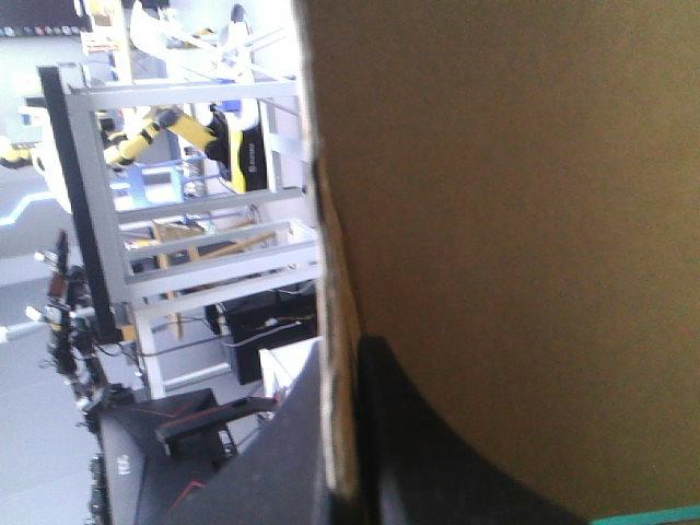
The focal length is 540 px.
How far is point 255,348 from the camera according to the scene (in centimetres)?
211.2

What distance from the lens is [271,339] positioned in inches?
83.76

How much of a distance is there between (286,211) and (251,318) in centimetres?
83.0

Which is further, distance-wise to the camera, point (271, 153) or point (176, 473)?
point (271, 153)

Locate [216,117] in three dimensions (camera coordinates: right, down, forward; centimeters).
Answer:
(-82.2, -75.1, 344.1)

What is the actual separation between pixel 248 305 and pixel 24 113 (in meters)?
1.433

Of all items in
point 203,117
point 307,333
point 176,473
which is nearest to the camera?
point 176,473

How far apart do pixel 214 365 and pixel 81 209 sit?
930 mm

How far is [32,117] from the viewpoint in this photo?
2.522 meters

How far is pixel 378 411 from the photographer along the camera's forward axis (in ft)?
0.280

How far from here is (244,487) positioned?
6.6 centimetres

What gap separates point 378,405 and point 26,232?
18.818 ft

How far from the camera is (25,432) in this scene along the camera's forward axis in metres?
3.550

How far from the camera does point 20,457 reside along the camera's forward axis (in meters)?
3.360

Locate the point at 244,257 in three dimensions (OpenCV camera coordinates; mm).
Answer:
(-357, 77, 1904)

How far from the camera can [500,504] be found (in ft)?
0.197

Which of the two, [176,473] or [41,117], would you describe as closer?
[176,473]
